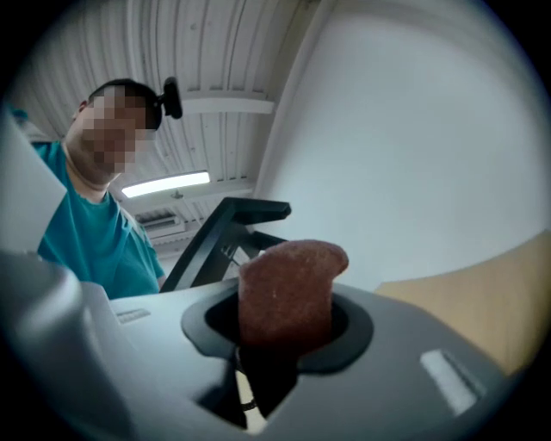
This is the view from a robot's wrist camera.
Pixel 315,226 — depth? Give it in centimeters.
approximately 127.7 cm
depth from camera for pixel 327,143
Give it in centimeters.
approximately 89.4 cm
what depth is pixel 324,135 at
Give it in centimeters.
approximately 89.9 cm
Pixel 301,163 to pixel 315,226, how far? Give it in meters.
approximately 0.652 m
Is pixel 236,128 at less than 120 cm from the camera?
no
